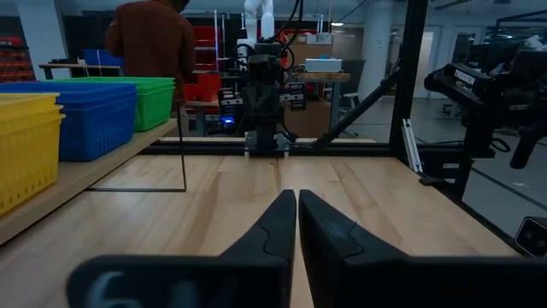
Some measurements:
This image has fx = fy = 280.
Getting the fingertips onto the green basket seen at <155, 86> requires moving 8 in to the left, 0 in up and 13 in forward.
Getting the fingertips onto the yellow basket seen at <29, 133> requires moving 7 in to the left, 0 in up and 4 in forward.
